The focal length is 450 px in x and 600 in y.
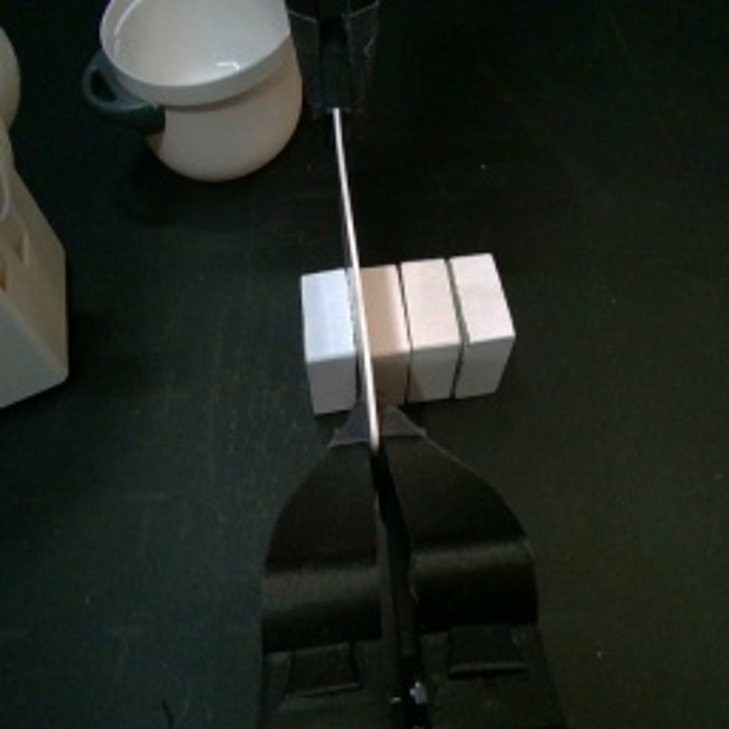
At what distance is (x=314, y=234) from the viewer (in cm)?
23.3

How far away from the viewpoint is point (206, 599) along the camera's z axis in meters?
0.17

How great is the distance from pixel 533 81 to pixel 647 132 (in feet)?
0.23

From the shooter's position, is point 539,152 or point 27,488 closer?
point 27,488

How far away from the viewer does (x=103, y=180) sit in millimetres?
248

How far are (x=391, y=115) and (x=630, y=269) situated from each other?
0.478 ft

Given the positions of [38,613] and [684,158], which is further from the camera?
[684,158]

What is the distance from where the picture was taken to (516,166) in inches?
9.80

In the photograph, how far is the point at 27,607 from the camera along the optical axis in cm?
16.4

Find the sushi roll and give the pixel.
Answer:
[405, 323]

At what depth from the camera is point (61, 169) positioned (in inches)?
9.88

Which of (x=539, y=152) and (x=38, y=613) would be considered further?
(x=539, y=152)

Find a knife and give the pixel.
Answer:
(348, 229)

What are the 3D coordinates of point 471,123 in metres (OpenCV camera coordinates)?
(0.062, -0.108, 0.262)

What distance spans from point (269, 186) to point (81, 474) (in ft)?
0.46

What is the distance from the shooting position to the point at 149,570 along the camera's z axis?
169 mm

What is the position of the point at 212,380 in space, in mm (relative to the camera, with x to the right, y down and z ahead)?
(-69, 4, 200)

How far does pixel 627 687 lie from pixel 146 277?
0.24 metres

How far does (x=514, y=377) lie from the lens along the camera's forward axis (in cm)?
19.7
